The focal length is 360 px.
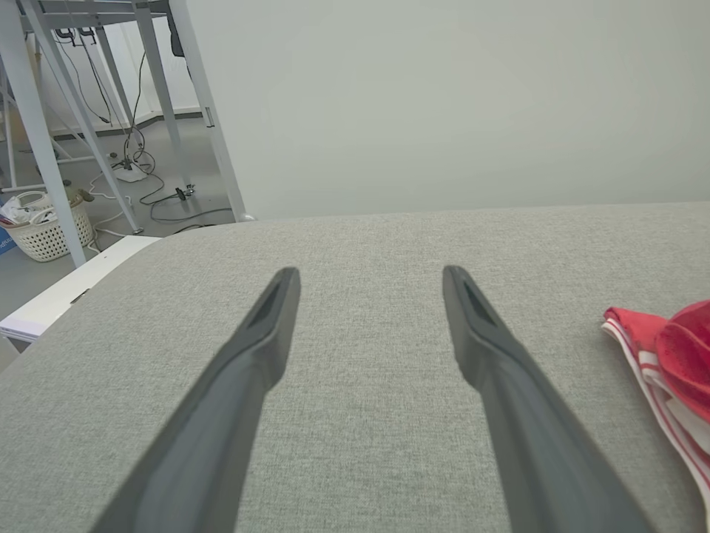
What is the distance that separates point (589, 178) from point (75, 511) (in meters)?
0.738

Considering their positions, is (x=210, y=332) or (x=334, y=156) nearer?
(x=210, y=332)

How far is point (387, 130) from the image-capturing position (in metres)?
0.602

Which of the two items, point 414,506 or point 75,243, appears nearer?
point 414,506

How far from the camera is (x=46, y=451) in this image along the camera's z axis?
22.2cm

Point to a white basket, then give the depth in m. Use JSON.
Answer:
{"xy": [43, 232], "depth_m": 1.197}

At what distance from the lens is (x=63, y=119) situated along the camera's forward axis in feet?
8.239

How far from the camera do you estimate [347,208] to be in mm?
701

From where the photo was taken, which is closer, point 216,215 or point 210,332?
point 210,332

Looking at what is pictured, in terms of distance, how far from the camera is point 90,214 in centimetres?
152.2

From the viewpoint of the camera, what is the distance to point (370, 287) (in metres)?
0.309

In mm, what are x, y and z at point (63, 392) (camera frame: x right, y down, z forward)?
(-214, 93, 261)

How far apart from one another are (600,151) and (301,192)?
0.519 meters

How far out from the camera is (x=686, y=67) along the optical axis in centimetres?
48.3

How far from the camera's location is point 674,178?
576 millimetres

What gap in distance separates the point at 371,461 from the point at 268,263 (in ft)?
0.723

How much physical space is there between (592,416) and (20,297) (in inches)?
60.05

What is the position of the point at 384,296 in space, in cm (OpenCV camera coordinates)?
(2.4, 2.4, 29.7)
